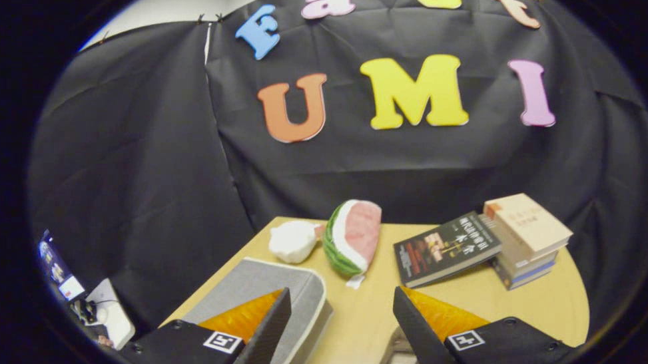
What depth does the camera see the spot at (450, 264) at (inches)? 16in
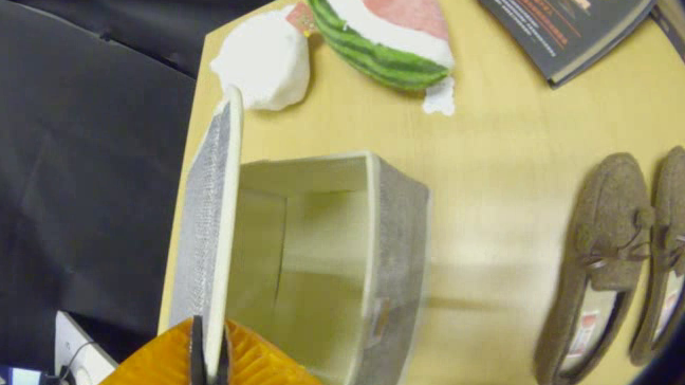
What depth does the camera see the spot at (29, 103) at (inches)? 22in
